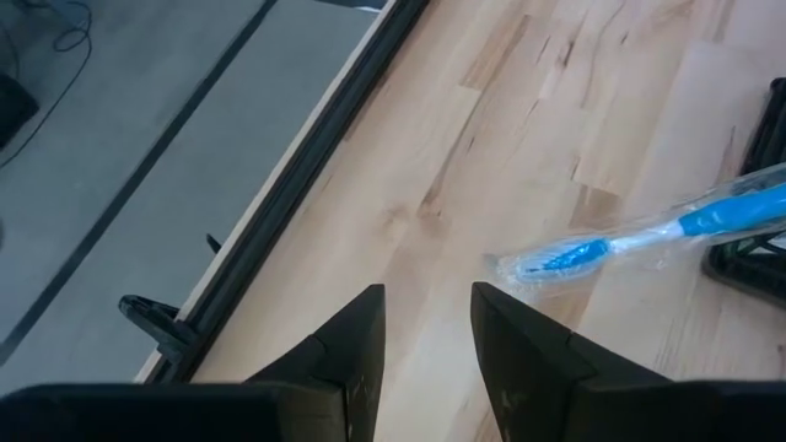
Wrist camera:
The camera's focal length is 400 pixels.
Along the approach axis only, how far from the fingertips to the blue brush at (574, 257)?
It's 2.0 cm.
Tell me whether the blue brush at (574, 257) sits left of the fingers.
No
